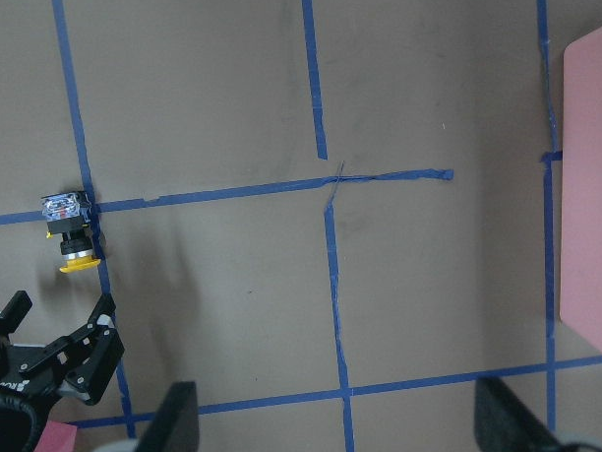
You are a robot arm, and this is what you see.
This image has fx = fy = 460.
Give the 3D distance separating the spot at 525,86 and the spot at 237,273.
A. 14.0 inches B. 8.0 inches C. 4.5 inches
A
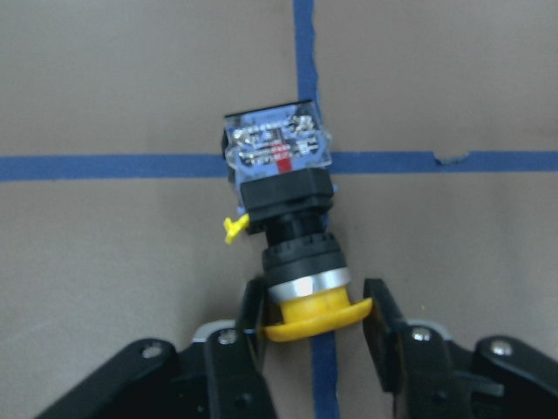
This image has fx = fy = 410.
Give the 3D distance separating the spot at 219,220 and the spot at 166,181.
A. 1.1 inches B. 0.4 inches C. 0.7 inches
A
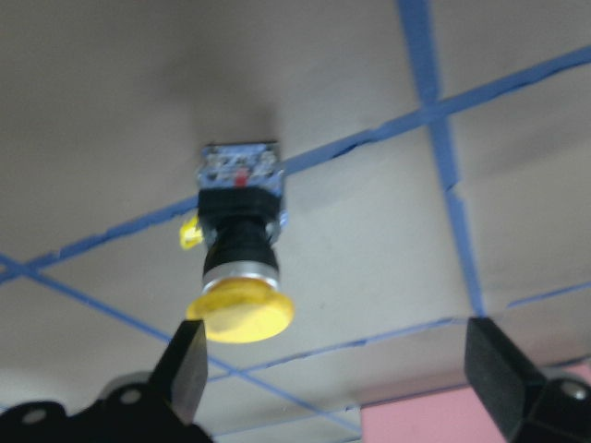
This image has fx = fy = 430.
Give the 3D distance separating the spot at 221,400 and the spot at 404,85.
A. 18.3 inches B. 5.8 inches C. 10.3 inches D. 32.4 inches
A
